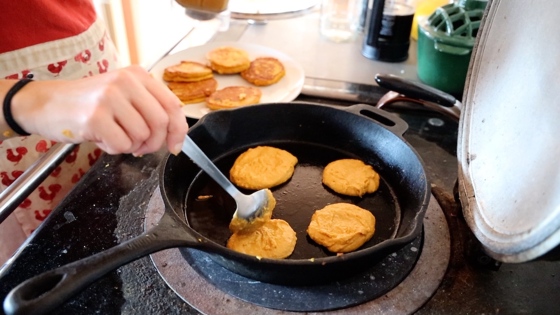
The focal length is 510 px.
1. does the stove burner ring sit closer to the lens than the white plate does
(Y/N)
Y.
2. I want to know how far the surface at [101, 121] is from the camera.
I'd estimate 39.6 centimetres.
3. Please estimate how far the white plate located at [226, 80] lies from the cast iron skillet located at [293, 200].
That's roughly 30.0 centimetres.
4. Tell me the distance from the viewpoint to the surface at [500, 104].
That's 51.5 centimetres.
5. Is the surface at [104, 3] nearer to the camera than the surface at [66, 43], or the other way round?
The surface at [66, 43] is in front.
